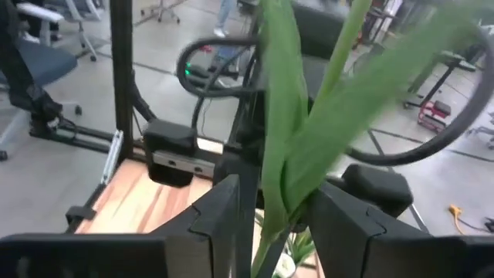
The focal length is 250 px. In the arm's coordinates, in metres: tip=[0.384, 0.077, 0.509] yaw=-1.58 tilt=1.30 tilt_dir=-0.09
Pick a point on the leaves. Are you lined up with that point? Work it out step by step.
Leaves: at (309, 147)
Going straight down, the gripper lands at: (240, 242)
Error right in the picture ≈ 0.002 m
Error up in the picture ≈ -0.011 m, ignoring height (the point only appears above the landing spot because of the viewpoint)
Picture right, in the arm's axes = (cos(yaw), sin(yaw)) = (cos(-1.58), sin(-1.58)) = (-0.009, -1.000)
Picture up, in the arm's axes = (-sin(yaw), cos(yaw)) = (1.000, -0.009)
Move = error right × picture right + error up × picture up = 0.002 × (-0.009, -1.000) + (-0.011) × (1.000, -0.009) = (-0.011, -0.002) m
Goal = tip + move = (0.384, 0.077) + (-0.011, -0.002) = (0.373, 0.075) m
Length of the move = √((-0.011)² + (-0.002)²) = 0.011 m
Lined up (within 0.02 m)? 0.011 < 0.02, so yes
